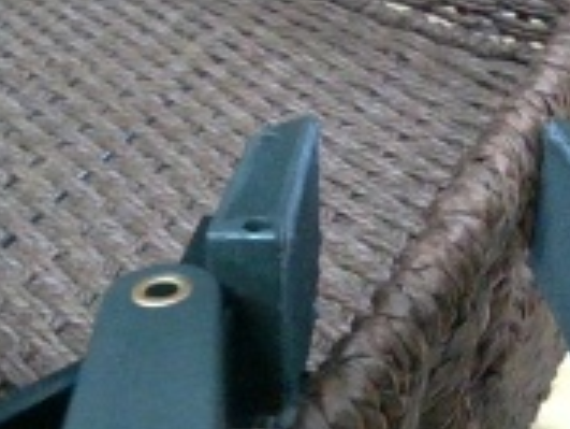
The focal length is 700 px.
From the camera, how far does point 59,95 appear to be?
0.31 metres

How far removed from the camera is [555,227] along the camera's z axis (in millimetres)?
90

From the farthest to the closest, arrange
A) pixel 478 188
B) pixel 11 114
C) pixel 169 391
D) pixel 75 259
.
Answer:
pixel 11 114 > pixel 75 259 > pixel 478 188 > pixel 169 391

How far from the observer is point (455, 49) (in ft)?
0.92

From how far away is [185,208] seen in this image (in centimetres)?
25.2

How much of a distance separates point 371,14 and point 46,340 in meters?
0.18

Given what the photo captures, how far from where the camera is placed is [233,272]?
74mm

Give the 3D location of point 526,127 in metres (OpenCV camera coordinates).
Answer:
(0.034, -0.012, 0.094)

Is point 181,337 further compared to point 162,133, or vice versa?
point 162,133

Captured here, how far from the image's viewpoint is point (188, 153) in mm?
269

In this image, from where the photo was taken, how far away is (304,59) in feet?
0.96

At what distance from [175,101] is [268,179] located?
0.701ft

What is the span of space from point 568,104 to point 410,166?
14.2cm

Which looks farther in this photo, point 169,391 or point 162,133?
point 162,133

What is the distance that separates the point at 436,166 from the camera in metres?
0.24

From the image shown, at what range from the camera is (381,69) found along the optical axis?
0.915 feet

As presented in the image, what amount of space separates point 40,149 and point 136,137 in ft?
0.13

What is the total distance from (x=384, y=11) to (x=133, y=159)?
123 mm

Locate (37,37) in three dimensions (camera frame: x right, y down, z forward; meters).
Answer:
(-0.117, -0.085, 0.338)

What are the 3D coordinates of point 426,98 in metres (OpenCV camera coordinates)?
(0.055, -0.045, 0.265)

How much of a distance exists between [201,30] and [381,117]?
104 mm

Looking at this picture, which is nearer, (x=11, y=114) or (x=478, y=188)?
(x=478, y=188)

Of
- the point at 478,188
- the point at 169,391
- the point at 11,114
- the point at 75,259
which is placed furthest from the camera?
the point at 11,114
